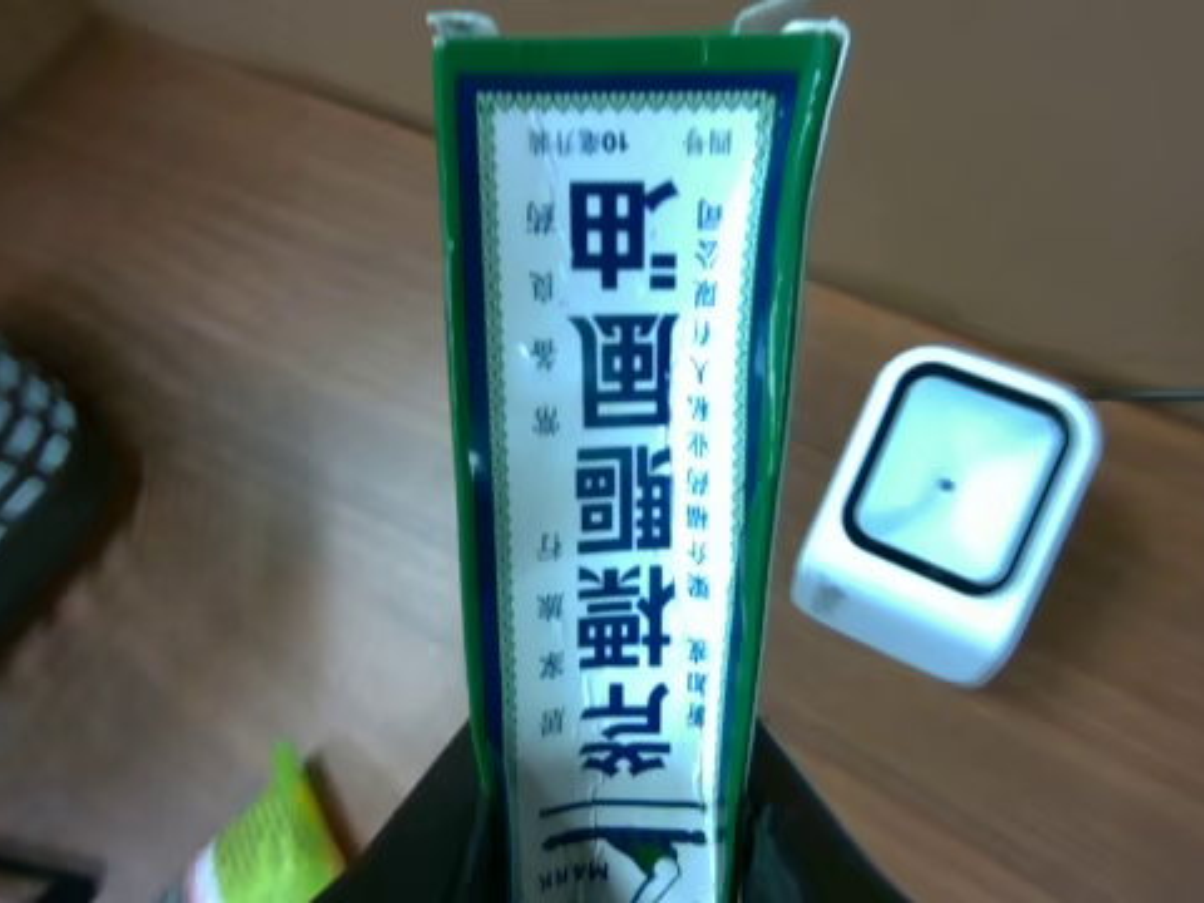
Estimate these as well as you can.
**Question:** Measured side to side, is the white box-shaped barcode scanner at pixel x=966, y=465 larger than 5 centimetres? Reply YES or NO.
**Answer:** YES.

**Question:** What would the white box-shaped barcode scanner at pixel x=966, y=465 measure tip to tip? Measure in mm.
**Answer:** 137 millimetres.

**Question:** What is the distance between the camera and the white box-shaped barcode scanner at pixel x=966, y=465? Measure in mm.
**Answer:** 333 millimetres.

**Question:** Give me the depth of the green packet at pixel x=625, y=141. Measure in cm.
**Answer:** 6.0 centimetres.

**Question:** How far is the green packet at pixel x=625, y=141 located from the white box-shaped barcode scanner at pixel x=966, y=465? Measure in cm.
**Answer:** 30.8 centimetres.

